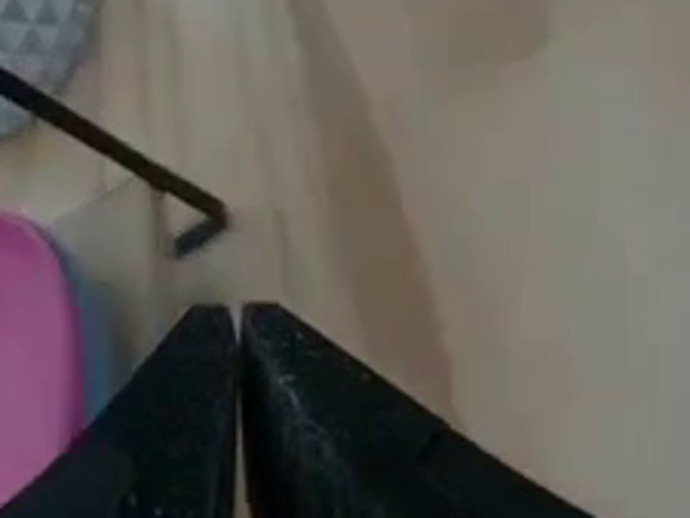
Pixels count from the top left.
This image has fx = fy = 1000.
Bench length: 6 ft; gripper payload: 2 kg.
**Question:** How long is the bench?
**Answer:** 6 ft

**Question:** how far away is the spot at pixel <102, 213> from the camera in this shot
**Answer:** approximately 14.2 inches

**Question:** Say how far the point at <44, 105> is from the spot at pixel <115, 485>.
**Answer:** approximately 10.6 inches

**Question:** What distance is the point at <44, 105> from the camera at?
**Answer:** approximately 12.3 inches

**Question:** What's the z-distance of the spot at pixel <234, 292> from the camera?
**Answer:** approximately 14.4 inches

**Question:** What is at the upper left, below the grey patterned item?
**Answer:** It is a thin dark rod with a bent end, like a hex key.

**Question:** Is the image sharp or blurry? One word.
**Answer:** Blurry

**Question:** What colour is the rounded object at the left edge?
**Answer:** It is bright pink.

